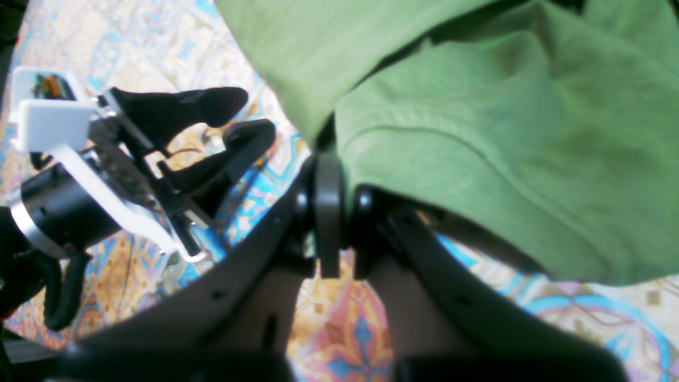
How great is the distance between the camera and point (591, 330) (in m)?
0.148

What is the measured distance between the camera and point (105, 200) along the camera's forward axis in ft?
0.625

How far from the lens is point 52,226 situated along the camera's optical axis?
0.195m

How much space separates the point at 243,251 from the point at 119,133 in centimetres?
17.6

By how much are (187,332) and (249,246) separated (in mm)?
27

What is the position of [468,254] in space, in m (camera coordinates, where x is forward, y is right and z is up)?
(0.178, 0.078, -0.039)

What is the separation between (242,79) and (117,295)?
0.292 m

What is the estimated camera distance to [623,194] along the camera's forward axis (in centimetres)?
13.3

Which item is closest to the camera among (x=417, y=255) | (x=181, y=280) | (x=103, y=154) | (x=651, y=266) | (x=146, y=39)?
(x=417, y=255)

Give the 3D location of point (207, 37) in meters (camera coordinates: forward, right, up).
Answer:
(0.321, -0.148, 0.171)

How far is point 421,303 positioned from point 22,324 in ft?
2.257

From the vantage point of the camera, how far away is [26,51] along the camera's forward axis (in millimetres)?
586

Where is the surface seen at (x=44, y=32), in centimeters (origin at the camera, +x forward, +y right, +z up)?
(54.9, -57.1, 30.8)

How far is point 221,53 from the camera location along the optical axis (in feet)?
1.007

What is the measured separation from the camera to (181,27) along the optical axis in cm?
34.5

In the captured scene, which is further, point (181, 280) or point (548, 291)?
point (181, 280)

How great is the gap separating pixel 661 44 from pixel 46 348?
70.3cm

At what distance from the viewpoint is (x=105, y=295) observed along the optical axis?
0.351 m

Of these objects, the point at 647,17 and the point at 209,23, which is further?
the point at 209,23

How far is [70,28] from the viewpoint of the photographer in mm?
494

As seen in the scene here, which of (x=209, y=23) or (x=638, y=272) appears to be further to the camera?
(x=209, y=23)

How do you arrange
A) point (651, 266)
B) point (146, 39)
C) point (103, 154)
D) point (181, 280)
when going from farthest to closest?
point (146, 39) → point (181, 280) → point (103, 154) → point (651, 266)

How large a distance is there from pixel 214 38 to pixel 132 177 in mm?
198
